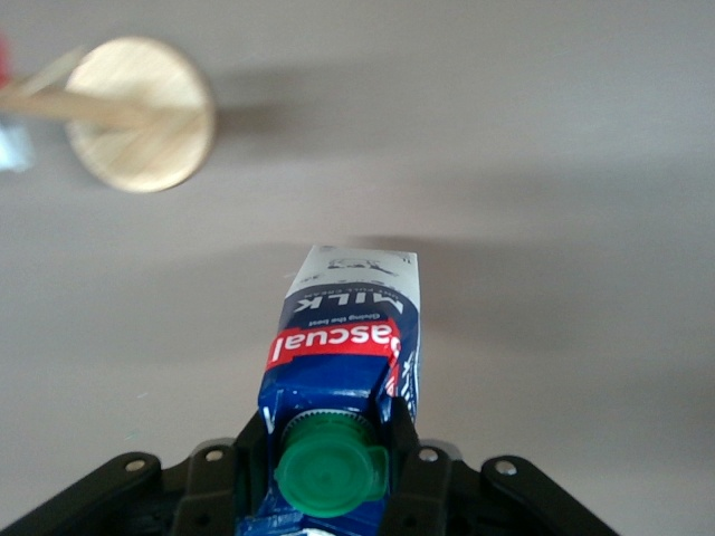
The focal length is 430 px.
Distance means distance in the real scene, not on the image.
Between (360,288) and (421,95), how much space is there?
0.775 ft

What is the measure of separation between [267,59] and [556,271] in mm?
314

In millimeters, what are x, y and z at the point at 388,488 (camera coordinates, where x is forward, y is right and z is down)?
(141, 9, 71)

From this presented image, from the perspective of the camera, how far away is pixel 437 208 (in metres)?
0.39

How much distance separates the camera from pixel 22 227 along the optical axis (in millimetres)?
410

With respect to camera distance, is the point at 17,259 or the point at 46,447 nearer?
the point at 17,259

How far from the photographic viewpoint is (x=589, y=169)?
1.212ft

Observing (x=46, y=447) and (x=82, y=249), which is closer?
(x=82, y=249)

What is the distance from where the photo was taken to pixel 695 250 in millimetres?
381

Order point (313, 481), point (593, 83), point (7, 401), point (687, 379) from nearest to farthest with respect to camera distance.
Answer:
point (313, 481), point (593, 83), point (687, 379), point (7, 401)

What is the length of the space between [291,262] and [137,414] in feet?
0.78

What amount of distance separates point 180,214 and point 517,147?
307 millimetres

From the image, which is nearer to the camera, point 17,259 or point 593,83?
point 593,83

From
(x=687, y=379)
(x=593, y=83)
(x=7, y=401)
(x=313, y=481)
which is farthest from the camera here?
(x=7, y=401)

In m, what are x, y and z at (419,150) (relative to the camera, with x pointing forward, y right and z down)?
(0.373, 0.050, -0.106)

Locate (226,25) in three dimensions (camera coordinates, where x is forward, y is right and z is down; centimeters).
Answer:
(35.7, -11.2, -20.6)

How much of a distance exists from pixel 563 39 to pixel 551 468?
0.40 m

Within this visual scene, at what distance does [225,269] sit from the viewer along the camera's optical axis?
409mm

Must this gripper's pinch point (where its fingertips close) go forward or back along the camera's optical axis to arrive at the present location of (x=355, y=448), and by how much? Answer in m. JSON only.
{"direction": "back", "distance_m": 0.035}

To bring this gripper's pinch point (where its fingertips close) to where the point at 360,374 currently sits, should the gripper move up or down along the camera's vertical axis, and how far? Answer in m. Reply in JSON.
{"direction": "up", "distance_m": 0.029}

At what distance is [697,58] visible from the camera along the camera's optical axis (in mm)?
345

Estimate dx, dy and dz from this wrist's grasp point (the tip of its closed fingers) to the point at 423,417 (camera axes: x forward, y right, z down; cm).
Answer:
(27.2, 7.4, 8.3)

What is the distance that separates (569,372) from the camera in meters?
0.42

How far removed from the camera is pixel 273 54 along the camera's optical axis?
1.184ft

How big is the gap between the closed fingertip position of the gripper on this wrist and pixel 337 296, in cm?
5.6

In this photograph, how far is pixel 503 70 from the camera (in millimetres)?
354

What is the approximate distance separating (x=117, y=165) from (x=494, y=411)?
422 mm
